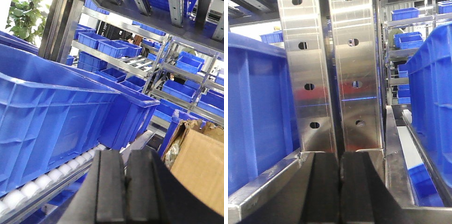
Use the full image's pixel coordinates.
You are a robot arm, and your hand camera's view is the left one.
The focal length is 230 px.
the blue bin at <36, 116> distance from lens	318mm.
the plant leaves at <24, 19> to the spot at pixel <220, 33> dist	2473mm.
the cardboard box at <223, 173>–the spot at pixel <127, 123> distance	379mm.
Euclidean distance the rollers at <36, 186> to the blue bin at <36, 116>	132mm.
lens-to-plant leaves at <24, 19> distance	2682mm.
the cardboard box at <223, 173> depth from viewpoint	294mm.
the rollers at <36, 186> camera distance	384mm.
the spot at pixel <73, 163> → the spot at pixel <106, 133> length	172mm.
